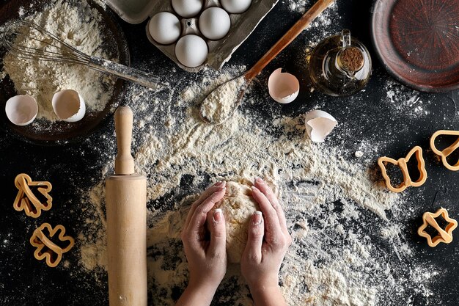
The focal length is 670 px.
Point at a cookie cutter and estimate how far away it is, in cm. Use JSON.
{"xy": [405, 170], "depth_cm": 91.8}
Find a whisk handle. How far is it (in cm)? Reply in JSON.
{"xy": [125, 73], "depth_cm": 89.0}
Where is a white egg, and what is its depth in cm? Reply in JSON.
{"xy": [191, 51], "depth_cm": 87.1}
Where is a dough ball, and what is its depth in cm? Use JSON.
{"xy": [237, 216], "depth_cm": 87.1}
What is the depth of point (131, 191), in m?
0.854
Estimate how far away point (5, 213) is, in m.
0.939
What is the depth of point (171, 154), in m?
0.932
